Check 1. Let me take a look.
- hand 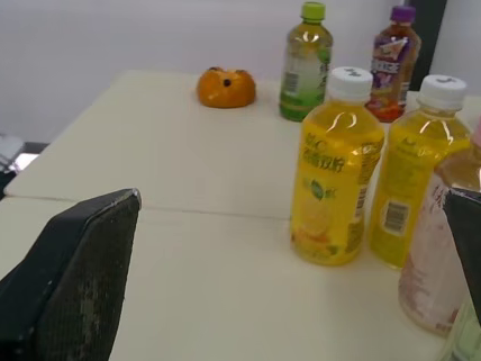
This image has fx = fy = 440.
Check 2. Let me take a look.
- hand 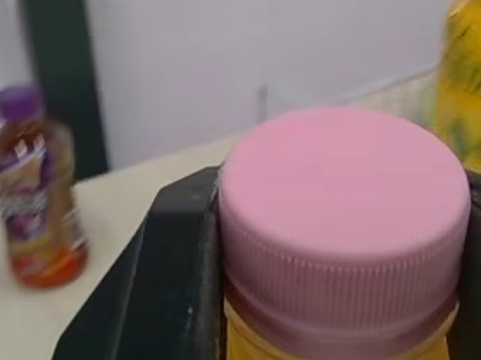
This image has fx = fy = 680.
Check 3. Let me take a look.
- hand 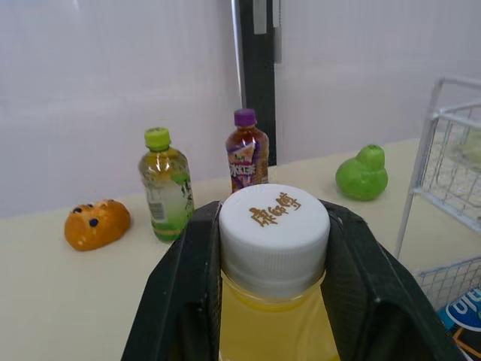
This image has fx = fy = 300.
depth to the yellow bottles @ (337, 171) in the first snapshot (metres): 0.310
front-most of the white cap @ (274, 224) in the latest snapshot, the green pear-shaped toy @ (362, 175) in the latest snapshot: white cap
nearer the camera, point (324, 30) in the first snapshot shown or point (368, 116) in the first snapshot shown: point (368, 116) in the first snapshot shown
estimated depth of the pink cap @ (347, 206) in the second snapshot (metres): 0.079
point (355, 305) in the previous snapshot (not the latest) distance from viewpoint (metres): 0.076
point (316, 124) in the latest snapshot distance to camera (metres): 0.734
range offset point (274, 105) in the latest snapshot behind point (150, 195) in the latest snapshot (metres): 0.307
